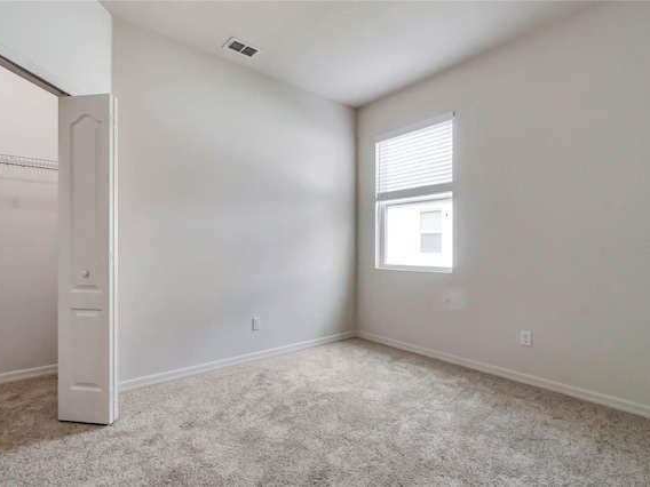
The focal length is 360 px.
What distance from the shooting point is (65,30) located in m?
2.18

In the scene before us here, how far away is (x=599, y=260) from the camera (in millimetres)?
2644

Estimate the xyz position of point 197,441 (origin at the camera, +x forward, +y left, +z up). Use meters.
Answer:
(2.02, 0.73, -1.14)

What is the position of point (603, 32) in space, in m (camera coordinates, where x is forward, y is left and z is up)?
(2.62, -2.01, 1.52)

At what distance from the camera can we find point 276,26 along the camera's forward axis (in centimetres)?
284

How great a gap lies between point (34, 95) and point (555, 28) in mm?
4380

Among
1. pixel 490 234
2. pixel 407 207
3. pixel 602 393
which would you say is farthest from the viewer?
pixel 407 207

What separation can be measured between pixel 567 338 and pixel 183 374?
3.13 metres

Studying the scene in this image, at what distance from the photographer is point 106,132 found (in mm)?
2214

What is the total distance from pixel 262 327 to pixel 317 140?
2.20 meters

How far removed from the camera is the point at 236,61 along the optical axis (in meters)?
3.37

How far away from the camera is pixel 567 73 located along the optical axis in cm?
279

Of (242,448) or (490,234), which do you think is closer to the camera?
(242,448)

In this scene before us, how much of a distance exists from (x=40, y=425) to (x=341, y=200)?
341 cm

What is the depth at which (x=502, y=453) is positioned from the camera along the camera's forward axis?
1.97m

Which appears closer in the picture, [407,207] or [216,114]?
[216,114]

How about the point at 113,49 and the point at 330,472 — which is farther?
the point at 113,49

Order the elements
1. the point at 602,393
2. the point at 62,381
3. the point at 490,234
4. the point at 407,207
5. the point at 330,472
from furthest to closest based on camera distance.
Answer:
1. the point at 407,207
2. the point at 490,234
3. the point at 602,393
4. the point at 62,381
5. the point at 330,472

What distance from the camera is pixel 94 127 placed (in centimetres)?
223

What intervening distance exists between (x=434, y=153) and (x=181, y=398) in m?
3.22

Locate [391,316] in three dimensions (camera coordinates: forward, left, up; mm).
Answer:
(4079, -761, -829)

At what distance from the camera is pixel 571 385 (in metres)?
2.77

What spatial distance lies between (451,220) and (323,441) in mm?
2404
